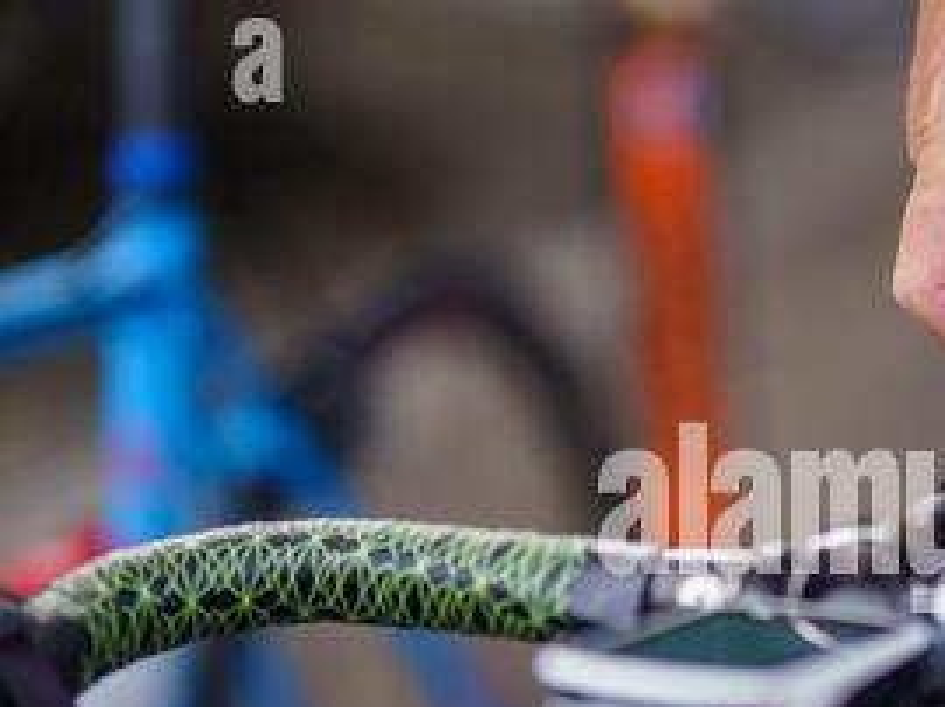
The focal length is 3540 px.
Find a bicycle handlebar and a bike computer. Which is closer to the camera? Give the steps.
Bicycle handlebar: pixel (551, 575), depth: about 85.1 cm
Bike computer: pixel (736, 680), depth: about 72.9 cm
Compare the depths: 72.9 < 85.1
Answer: bike computer
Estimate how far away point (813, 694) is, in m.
0.736
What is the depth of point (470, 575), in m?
0.862
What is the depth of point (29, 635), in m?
0.854
